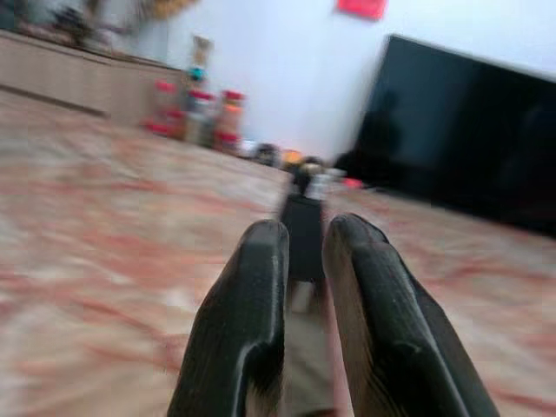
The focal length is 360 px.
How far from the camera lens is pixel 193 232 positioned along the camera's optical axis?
540 mm

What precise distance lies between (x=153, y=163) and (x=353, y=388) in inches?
34.49

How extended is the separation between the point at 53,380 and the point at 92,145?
75.1cm

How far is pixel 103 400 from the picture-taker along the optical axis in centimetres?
25.4

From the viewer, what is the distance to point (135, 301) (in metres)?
0.356

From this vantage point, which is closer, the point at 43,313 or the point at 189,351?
the point at 189,351

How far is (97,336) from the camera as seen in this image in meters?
0.303

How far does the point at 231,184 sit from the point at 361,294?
808mm

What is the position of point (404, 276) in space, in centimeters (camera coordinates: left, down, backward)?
(-2.4, 1.3, -6.8)

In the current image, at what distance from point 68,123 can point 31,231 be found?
637 mm

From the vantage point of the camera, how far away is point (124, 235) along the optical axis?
47.6cm

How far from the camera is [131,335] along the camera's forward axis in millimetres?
314

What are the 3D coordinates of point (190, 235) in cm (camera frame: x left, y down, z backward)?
(13.5, 4.2, -52.5)

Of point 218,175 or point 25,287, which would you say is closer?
point 25,287

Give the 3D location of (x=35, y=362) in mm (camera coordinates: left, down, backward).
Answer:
(187, 118, -266)

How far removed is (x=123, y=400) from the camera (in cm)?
25.7

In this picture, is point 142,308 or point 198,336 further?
point 142,308

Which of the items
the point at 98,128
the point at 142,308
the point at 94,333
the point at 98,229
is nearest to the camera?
the point at 94,333

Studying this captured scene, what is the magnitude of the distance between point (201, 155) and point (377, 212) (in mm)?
514

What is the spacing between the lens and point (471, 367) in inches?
2.37

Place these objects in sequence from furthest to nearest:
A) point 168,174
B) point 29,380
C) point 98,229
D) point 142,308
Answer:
point 168,174, point 98,229, point 142,308, point 29,380

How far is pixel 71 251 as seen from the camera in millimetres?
410

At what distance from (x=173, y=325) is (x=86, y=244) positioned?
17.9 cm
